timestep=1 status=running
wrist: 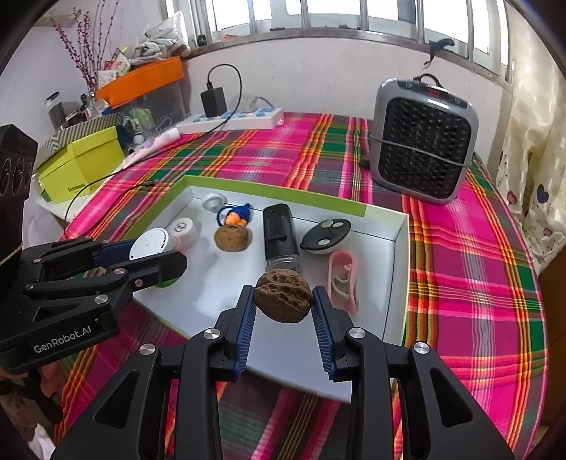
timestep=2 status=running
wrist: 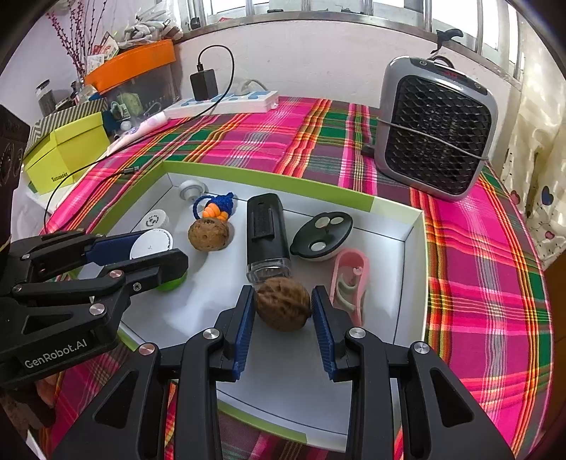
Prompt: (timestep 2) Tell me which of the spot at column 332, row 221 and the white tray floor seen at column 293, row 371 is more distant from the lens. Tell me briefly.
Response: Probably the spot at column 332, row 221.

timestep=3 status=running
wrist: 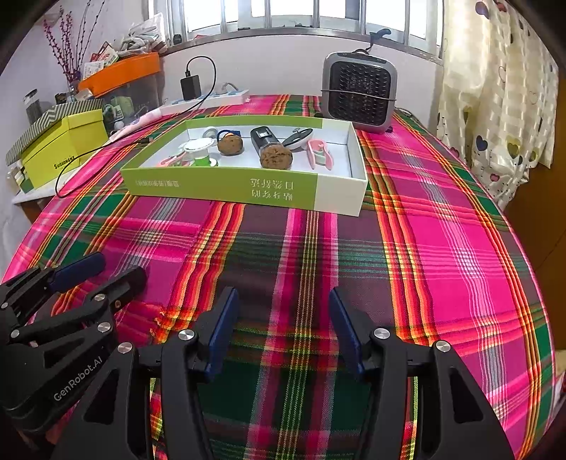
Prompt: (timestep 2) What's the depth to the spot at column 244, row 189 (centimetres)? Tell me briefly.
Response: 17.8 cm from the camera.

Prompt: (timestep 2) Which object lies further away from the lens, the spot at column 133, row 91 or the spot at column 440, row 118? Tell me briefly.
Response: It's the spot at column 133, row 91.

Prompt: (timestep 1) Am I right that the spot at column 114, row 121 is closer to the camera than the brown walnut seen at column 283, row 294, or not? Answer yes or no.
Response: no

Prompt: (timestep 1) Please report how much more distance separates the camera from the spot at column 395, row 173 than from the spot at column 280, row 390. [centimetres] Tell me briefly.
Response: Close to 9.1 cm.

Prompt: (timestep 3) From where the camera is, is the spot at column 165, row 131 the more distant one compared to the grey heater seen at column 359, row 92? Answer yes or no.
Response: yes

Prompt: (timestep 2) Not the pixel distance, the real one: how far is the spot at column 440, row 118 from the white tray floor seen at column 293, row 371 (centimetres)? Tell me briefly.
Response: It's about 21.8 cm.

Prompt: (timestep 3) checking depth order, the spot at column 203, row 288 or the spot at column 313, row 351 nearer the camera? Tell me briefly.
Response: The spot at column 313, row 351.

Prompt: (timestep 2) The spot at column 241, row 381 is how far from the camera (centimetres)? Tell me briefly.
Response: The depth is 10.2 cm.

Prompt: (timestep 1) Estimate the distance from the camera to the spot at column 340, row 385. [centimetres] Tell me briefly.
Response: Depth: 11.4 cm.

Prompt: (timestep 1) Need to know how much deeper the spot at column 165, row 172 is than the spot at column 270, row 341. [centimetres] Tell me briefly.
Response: Just about 18.0 cm.

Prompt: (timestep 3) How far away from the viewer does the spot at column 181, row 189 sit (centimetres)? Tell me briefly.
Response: Somewhere near 18.3 cm.

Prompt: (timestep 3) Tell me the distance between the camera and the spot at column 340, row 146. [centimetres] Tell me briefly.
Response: I'd say 25.9 cm.

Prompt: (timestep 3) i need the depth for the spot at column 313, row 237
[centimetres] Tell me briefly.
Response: Looks like 15.9 cm.

